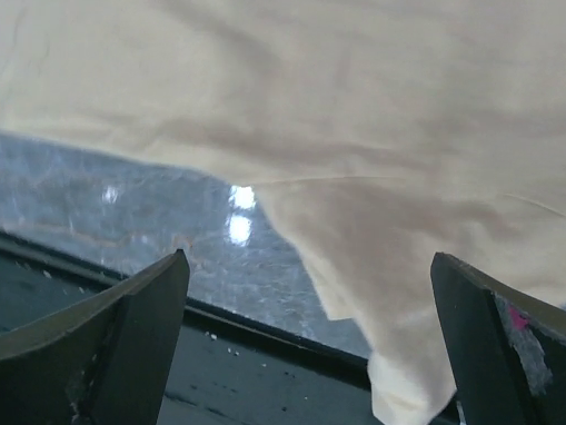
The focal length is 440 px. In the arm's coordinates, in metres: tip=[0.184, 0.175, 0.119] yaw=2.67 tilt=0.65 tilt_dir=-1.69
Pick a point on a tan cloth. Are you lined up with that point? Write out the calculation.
Tan cloth: at (417, 96)
Where the gripper would land, going straight down: (357, 194)
Error right in the image ≈ 0.031 m
Error up in the image ≈ 0.054 m
Image right, in the arm's axes = (cos(yaw), sin(yaw)) = (cos(2.67), sin(2.67)) = (-0.891, 0.454)
Image up, in the arm's axes = (-sin(yaw), cos(yaw)) = (-0.454, -0.891)
Move = error right * image right + error up * image up = 0.031 * (-0.891, 0.454) + 0.054 * (-0.454, -0.891) = (-0.052, -0.034) m
New position = tip + move = (0.184, 0.175) + (-0.052, -0.034) = (0.132, 0.141) m
Distance to move = sqrt((-0.052)^2 + (-0.034)^2) = 0.062 m
Lined up (within 0.02 m)? 0.062 >= 0.02, so no
